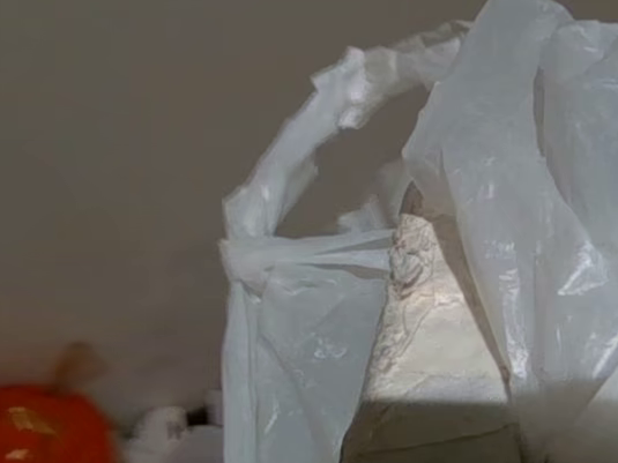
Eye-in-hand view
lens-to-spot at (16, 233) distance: 82 centimeters.
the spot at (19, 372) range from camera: 94 centimeters.
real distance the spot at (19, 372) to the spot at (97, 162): 31 centimeters.
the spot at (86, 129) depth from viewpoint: 76 centimeters.
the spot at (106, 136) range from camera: 78 centimeters.
